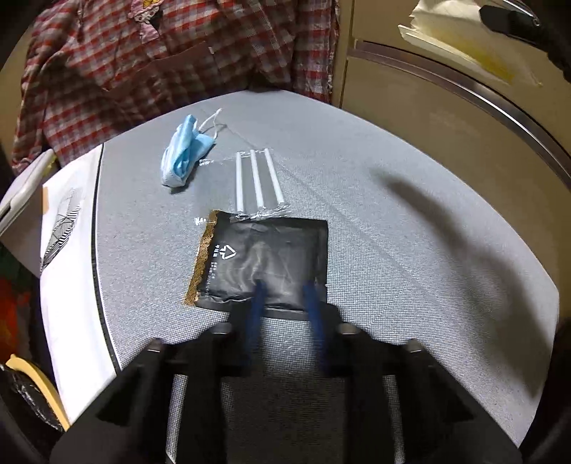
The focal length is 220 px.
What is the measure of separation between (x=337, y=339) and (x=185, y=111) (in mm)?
426

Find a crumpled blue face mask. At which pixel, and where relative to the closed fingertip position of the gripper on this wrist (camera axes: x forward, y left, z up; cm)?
(184,154), offset (5.0, 9.4, 10.8)

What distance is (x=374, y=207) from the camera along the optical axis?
18.0 cm

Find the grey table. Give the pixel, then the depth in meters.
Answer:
(393, 214), 0.176 meters

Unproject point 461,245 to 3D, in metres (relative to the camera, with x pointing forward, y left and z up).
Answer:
(0.156, -0.163, -0.012)

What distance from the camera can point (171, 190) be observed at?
0.619 ft

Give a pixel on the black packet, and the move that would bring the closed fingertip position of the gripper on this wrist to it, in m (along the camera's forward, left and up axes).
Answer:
(271, 261), offset (0.013, 0.009, 0.016)

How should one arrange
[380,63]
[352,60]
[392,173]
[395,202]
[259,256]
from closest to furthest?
[259,256], [395,202], [392,173], [380,63], [352,60]

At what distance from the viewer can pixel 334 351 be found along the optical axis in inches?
2.78

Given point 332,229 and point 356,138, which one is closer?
point 332,229

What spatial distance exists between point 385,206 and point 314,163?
0.085 m

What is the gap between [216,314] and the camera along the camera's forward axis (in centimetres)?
11.9

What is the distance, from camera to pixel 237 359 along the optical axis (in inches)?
2.64

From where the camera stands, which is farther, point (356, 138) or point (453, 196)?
point (356, 138)

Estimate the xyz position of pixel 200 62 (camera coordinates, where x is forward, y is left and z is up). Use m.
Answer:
(0.337, 0.181, 0.359)

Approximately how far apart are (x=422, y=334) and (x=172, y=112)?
1.580 feet

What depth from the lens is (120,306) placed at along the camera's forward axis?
11.3 cm

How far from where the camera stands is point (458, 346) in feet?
0.330

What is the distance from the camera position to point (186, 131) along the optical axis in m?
0.182

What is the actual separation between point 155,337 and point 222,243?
7.9 centimetres
